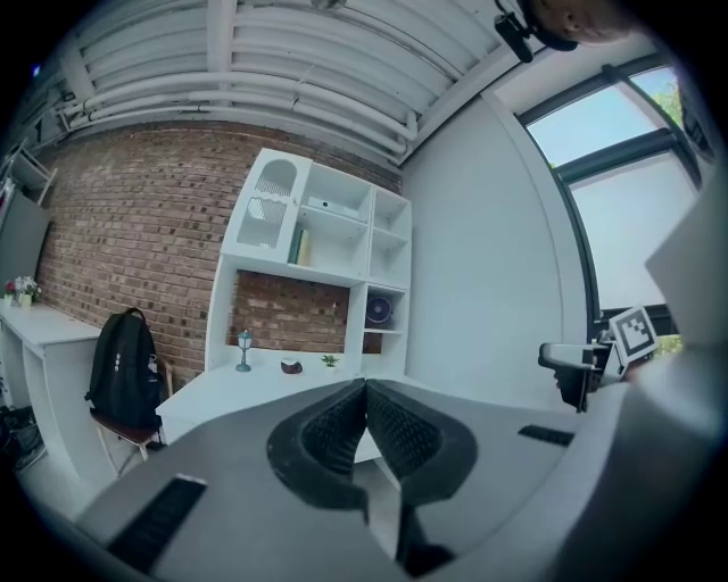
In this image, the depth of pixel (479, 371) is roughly 29.2 in.
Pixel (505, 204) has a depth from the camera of 28.4 in.
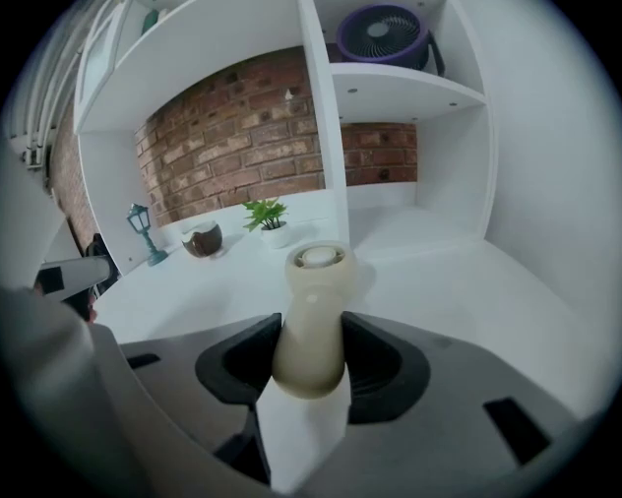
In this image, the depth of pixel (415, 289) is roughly 6.3 in.
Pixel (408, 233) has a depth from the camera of 10.0 in.
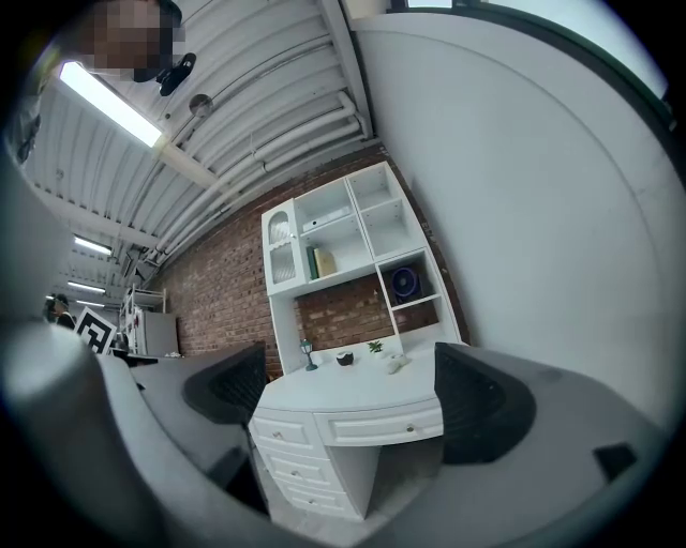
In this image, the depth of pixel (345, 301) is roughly 46.9 in.
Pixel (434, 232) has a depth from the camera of 43.7 in.
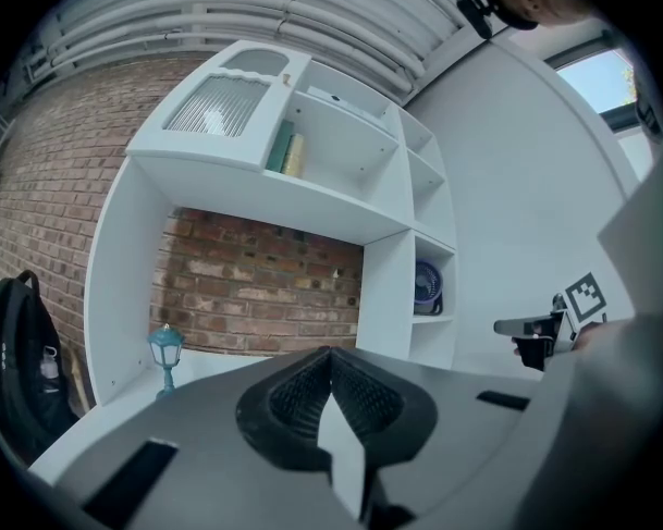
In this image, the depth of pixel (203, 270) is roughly 18.4 in.
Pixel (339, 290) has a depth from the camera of 26.9 in.
